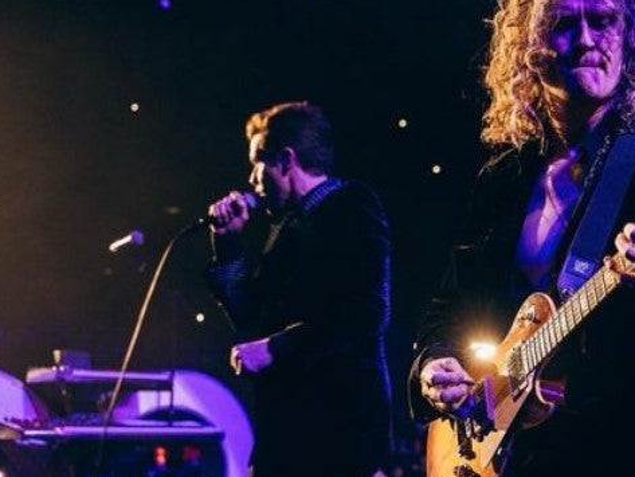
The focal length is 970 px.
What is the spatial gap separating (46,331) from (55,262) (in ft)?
2.24

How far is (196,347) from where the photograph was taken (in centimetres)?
917

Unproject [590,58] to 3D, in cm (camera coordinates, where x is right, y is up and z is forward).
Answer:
(62, 41, 219)

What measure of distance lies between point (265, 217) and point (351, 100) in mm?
1406

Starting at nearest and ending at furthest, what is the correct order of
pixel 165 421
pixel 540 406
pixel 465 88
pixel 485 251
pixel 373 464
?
pixel 540 406, pixel 485 251, pixel 373 464, pixel 165 421, pixel 465 88

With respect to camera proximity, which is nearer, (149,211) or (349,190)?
(349,190)

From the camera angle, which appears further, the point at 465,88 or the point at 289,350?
the point at 465,88

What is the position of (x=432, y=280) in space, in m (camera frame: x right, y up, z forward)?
(1.12, -0.40, 9.36)

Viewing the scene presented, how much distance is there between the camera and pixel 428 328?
2557mm

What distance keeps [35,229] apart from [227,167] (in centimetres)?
198

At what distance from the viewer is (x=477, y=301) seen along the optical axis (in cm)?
238

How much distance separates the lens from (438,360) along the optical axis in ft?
7.77

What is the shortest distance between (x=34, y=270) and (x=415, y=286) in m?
3.78

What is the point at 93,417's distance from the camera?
5.11 metres

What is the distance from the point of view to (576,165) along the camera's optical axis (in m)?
2.20

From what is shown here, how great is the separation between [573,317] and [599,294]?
0.09 m

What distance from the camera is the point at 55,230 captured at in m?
9.75

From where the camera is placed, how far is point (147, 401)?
5783 millimetres

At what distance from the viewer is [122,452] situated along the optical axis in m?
5.13

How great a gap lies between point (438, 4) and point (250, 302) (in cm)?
502

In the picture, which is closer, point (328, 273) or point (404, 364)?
point (328, 273)

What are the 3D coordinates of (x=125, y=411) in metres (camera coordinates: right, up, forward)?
(-1.11, -1.01, 5.72)

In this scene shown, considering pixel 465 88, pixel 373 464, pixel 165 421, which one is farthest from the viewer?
pixel 465 88
